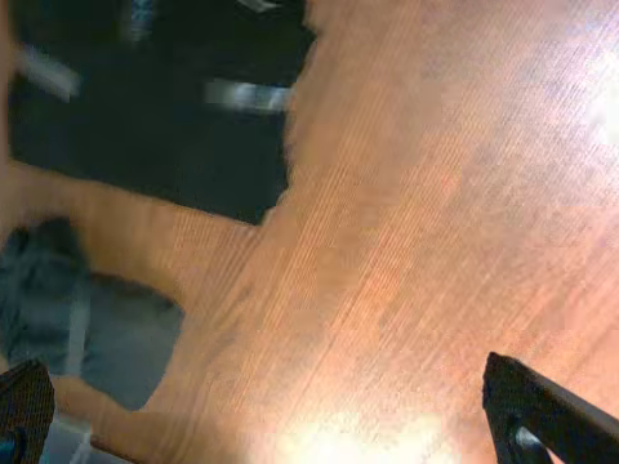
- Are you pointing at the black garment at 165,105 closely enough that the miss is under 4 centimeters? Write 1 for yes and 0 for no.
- 0
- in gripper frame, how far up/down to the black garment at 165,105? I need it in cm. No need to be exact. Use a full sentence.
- The up/down move of the end effector in its own frame that lines it up with the black garment at 165,105 is 4 centimeters up.
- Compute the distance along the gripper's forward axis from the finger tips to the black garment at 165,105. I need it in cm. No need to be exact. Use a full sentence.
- Along the gripper's pointing direction, the black garment at 165,105 lies ahead of the fingertips by 18 centimeters.
